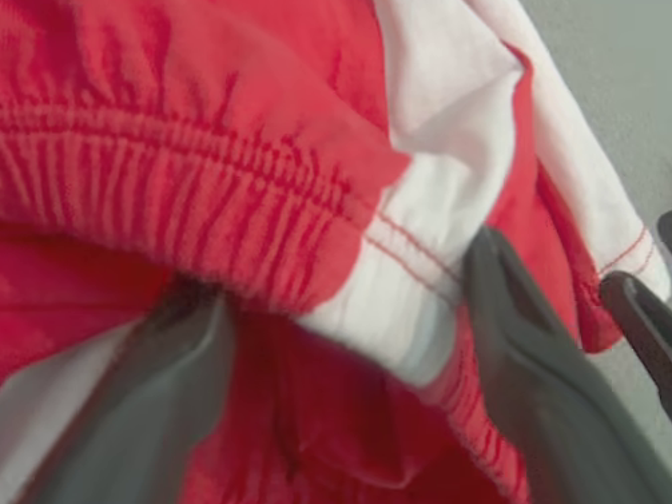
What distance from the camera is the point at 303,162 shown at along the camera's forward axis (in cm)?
8.4

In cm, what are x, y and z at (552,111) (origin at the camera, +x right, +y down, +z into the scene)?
(5.3, -3.5, 15.7)

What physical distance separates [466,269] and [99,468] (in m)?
0.055

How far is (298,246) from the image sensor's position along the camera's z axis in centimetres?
8.3

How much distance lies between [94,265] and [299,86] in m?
0.042

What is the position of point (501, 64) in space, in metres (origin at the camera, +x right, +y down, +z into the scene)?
(0.037, -0.042, 0.143)

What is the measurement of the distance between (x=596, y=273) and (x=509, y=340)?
89 millimetres

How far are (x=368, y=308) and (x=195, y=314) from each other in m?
0.022

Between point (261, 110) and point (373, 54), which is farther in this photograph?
point (373, 54)

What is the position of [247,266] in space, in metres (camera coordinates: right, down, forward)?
(-0.011, 0.002, 0.082)

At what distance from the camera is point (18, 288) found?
0.316 ft

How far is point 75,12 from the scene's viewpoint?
0.263 feet

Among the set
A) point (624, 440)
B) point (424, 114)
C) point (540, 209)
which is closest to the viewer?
point (624, 440)

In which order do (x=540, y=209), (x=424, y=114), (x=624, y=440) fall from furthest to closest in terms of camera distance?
(x=540, y=209) > (x=424, y=114) > (x=624, y=440)

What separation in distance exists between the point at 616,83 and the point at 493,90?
308mm

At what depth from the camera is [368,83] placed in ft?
0.443

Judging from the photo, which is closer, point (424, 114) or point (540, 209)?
point (424, 114)

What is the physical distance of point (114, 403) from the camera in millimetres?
73

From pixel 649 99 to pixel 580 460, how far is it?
44.4 cm

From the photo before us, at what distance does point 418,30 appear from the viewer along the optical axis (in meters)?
0.142

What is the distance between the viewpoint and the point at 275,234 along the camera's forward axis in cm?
8.2

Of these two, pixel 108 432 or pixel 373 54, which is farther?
pixel 373 54

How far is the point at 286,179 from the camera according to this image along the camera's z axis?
0.083 meters
